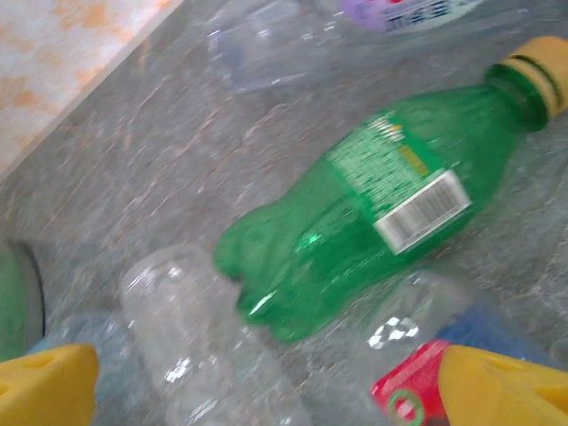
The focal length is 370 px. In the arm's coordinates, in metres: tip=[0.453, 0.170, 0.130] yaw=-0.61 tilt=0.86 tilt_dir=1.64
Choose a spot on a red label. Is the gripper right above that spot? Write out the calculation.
Red label: at (417, 401)
Where the gripper would land: (360, 339)
Gap right in the image ≈ 0.020 m
Gap up in the image ≈ -0.019 m
Image right, in the arm's axes = (cos(yaw), sin(yaw)) = (cos(-0.61), sin(-0.61)) = (0.820, -0.573)
Image up, in the arm's axes = (-sin(yaw), cos(yaw)) = (0.573, 0.820)
Move = gap right × image right + gap up × image up = 0.020 × (0.820, -0.573) + (-0.019) × (0.573, 0.820) = (0.006, -0.027) m
Goal = tip + move = (0.453, 0.170) + (0.006, -0.027) = (0.459, 0.143) m
Length of the move = √(0.006² + (-0.027)²) = 0.028 m
Lined up (within 0.02 m)? 0.028 ≥ 0.02, so no
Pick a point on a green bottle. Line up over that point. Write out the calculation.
Green bottle: at (369, 218)
Where the gripper would land: (360, 339)
Gap right in the image ≈ 0.009 m
Gap up in the image ≈ 0.044 m
Image right, in the arm's axes = (cos(yaw), sin(yaw)) = (cos(-0.61), sin(-0.61)) = (0.820, -0.573)
Image up, in the arm's axes = (-sin(yaw), cos(yaw)) = (0.573, 0.820)
Move = gap right × image right + gap up × image up = 0.009 × (0.820, -0.573) + 0.044 × (0.573, 0.820) = (0.033, 0.031) m
Goal = tip + move = (0.453, 0.170) + (0.033, 0.031) = (0.486, 0.201) m
Length of the move = √(0.033² + 0.031²) = 0.045 m
Lined up before the move (within 0.02 m)? 0.045 ≥ 0.02, so no
